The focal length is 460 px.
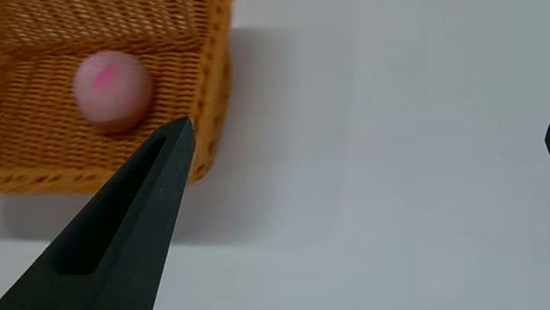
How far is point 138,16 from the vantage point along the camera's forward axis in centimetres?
41.3

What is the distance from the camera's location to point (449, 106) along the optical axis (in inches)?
13.50

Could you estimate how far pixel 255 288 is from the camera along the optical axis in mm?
330

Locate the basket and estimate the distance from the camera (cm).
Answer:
(46,75), 47.1 cm

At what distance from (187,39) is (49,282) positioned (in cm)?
36.7

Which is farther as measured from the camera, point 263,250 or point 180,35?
point 180,35

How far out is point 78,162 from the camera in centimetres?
41.6

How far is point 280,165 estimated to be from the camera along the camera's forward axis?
36.4 centimetres

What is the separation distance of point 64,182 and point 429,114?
0.262 metres

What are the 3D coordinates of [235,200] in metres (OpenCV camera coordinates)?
(-0.029, 0.035, 0.362)

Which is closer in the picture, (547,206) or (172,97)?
(547,206)

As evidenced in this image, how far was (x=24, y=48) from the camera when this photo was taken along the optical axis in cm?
47.6

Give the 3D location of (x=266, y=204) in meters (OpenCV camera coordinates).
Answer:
(-0.006, 0.037, 0.353)

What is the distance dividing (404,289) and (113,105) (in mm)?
261

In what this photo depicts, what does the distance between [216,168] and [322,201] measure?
92 mm

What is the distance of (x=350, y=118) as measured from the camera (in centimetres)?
36.3

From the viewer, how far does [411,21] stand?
1.261 ft

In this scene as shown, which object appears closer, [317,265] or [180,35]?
[317,265]

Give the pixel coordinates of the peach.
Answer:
[113,88]
